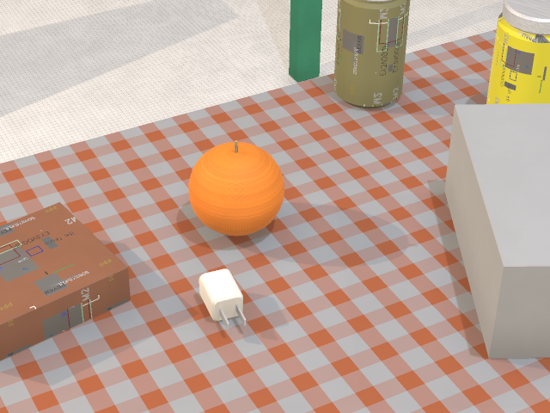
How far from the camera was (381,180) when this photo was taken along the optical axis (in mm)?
1044

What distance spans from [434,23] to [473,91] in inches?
62.40

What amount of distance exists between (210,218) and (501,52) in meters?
0.300

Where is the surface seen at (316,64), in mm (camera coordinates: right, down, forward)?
(85, -290, 2494)

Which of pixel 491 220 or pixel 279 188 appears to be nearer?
pixel 491 220

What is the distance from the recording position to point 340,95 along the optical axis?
1.137 metres

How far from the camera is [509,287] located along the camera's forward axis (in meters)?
0.829

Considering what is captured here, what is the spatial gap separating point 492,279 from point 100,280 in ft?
0.921

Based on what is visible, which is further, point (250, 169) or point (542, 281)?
point (250, 169)

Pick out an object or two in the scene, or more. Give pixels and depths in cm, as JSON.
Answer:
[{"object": "plug", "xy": [222, 296], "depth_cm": 88.6}]

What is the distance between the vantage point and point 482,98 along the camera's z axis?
3.783ft

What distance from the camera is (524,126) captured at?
0.956 metres

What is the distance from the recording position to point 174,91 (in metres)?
2.465

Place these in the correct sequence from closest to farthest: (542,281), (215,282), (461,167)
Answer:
(542,281), (215,282), (461,167)

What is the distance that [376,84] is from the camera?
111.4 centimetres

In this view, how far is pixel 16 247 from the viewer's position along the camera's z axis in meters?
0.911

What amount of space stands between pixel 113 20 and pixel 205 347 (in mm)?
1925

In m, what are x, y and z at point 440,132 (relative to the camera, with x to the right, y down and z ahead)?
(0.150, -0.067, 1.104)
